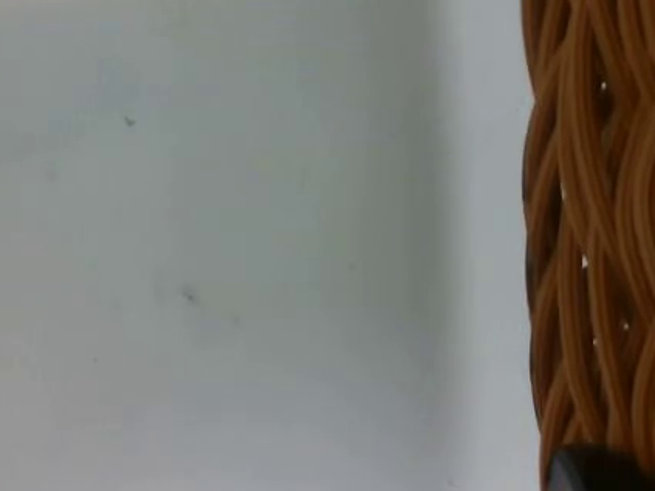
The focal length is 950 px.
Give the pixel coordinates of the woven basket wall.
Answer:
(641, 200)

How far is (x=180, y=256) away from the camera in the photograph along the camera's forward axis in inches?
11.99

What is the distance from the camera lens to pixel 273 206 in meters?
0.322

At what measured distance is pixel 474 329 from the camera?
361 millimetres

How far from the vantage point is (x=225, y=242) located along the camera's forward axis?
312 mm

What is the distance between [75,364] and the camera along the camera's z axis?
28.5 cm

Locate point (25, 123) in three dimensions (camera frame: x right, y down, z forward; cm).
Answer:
(-9.1, -3.7, 28.3)

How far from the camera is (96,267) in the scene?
0.291 m

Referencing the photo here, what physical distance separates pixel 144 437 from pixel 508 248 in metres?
0.159

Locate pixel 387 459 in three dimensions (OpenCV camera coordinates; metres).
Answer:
(0.021, 0.076, 0.339)

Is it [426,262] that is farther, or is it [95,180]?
[426,262]

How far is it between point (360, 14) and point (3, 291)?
0.522ft

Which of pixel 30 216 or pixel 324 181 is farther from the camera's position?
pixel 324 181

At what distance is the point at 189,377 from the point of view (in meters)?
0.304

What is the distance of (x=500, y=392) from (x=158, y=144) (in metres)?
0.161

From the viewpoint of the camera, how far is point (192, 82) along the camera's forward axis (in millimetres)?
310

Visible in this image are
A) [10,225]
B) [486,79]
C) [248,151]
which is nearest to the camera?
[10,225]

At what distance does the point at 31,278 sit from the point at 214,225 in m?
0.062
